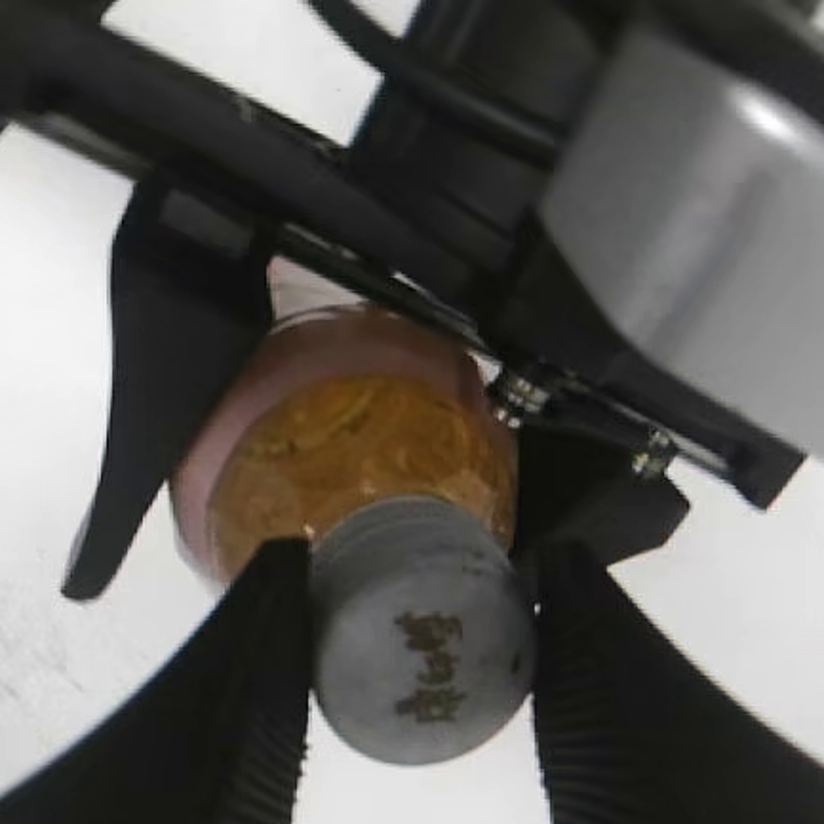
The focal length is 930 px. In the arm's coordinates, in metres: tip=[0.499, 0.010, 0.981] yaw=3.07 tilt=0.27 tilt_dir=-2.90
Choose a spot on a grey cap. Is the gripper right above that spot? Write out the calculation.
Grey cap: at (423, 638)
Where the gripper would land: (428, 618)
Gap right in the image ~ -0.003 m
Gap up in the image ~ 0.004 m
Image right, in the arm's axes = (cos(yaw), sin(yaw)) = (cos(3.07), sin(3.07)) = (-0.997, 0.072)
Image up, in the arm's axes = (-sin(yaw), cos(yaw)) = (-0.072, -0.997)
Move = gap right * image right + gap up * image up = -0.003 * (-0.997, 0.072) + 0.004 * (-0.072, -0.997) = (0.003, -0.004) m
New position = tip + move = (0.499, 0.010) + (0.003, -0.004) = (0.502, 0.006) m
Distance to move = sqrt(0.003**2 + (-0.004)**2) = 0.005 m
Lined up (within 0.02 m)? 0.005 < 0.02, so yes
